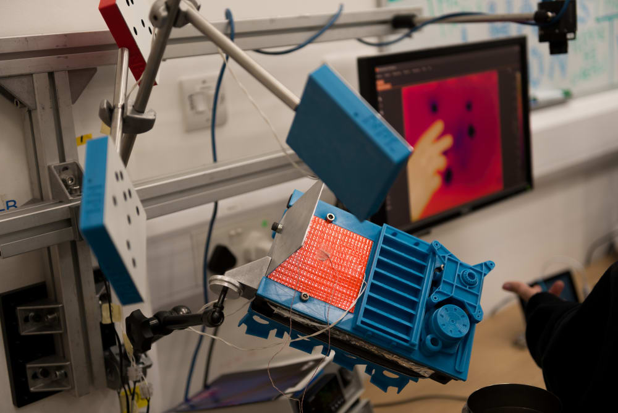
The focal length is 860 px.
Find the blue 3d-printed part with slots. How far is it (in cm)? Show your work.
Pixel: (392, 308)
Edges: (253, 306), (481, 313)
Size in pixels = √((481 - 253)² + (313 - 306)²) = 228 px
Physical size ≈ 23.7 cm
Depth = focal length × physical size / size in pixels = 860 × 23.7 / 228 = 89.4 cm
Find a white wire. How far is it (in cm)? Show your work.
Pixel: (292, 339)
Edges: (193, 332), (366, 287)
Size in pixels = √((366 - 193)² + (332 - 287)²) = 179 px
Physical size ≈ 18.0 cm
Depth = focal length × physical size / size in pixels = 860 × 18.0 / 179 = 86.5 cm
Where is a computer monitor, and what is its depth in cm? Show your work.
Pixel: (452, 128)
Edges: (441, 221), (463, 44)
Size in pixels = √((463 - 441)² + (221 - 44)²) = 178 px
Physical size ≈ 28.3 cm
Depth = focal length × physical size / size in pixels = 860 × 28.3 / 178 = 136.7 cm
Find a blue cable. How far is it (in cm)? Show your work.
Pixel: (215, 206)
Edges: (187, 398), (227, 8)
Size in pixels = √((227 - 187)² + (398 - 8)²) = 392 px
Physical size ≈ 56.1 cm
Depth = focal length × physical size / size in pixels = 860 × 56.1 / 392 = 123.1 cm
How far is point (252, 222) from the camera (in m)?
1.27
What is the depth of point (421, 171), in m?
1.33
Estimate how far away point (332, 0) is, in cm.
133.5
